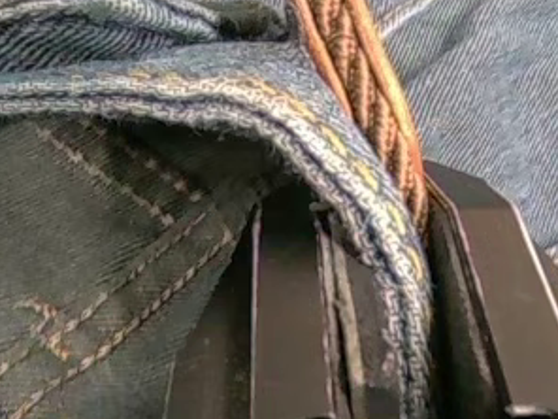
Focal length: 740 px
The distance between the lens and the denim waistband @ (x=140, y=78) is 3.1 in.
In this image, the depth of the spot at (x=540, y=138) is roughly 4.4 in.
The range from the camera to the spot at (x=453, y=248) is 2.7 in.
